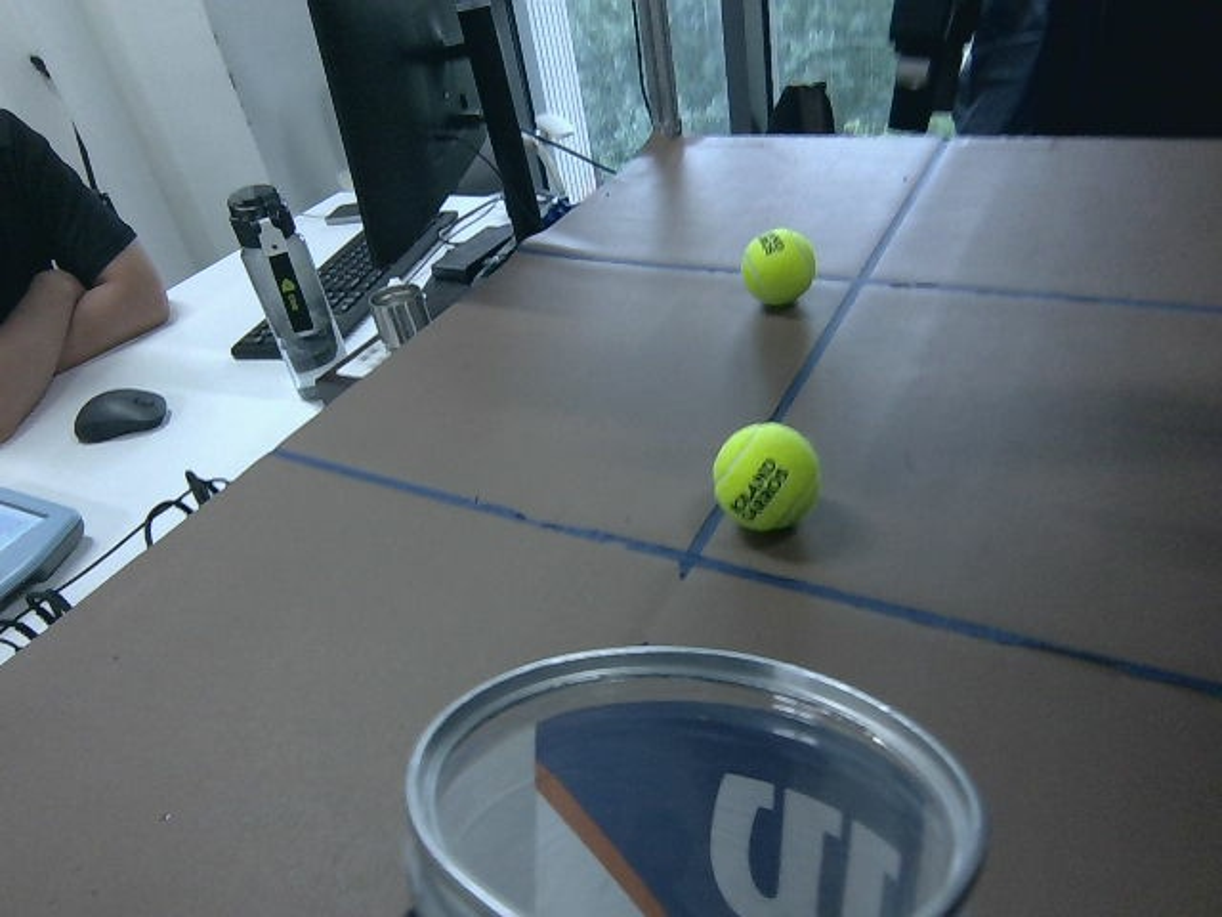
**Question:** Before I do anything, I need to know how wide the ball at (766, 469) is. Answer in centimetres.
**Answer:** 6.7

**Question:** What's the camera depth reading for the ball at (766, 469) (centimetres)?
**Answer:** 55.5

